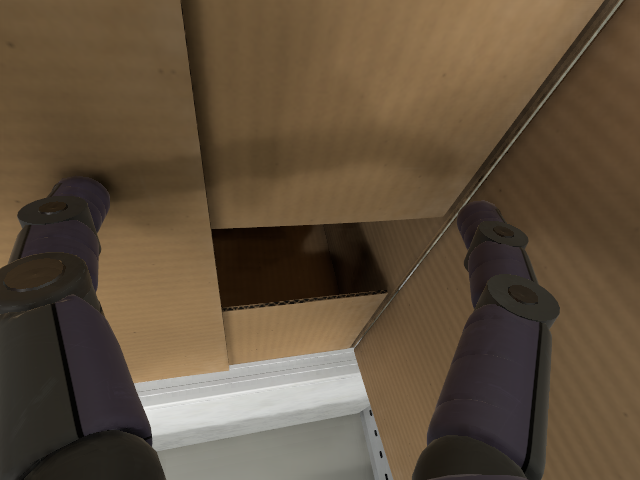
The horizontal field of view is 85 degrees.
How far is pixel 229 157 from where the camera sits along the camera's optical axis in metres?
0.138

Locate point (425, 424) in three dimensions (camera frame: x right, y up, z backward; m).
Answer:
(0.079, -0.139, -0.261)

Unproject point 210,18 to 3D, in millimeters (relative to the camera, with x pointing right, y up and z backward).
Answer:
(-30, 62, -97)

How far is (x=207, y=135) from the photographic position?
0.128 metres

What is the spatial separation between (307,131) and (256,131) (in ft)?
0.064

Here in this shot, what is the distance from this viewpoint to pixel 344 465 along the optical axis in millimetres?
960

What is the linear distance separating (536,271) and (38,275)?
17.7 cm

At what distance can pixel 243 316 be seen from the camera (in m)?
0.266

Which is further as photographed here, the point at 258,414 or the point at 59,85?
the point at 258,414

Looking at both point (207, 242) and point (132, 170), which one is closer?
point (132, 170)

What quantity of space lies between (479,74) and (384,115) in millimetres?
37

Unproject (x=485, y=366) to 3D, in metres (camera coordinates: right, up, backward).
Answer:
(0.033, -0.025, -0.070)

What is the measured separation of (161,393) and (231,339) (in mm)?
279

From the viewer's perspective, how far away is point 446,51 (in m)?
0.118

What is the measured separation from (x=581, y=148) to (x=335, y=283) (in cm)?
33.2

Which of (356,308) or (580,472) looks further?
(356,308)

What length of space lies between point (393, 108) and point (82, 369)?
125 millimetres

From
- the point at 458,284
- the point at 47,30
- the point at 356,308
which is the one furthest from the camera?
the point at 356,308

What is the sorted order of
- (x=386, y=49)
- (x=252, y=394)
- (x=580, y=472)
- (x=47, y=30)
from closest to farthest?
(x=47, y=30) → (x=386, y=49) → (x=580, y=472) → (x=252, y=394)

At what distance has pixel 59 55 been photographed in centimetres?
9.2

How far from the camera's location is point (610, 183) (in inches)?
4.80

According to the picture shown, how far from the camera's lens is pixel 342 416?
1031 millimetres

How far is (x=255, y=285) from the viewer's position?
1.371 feet
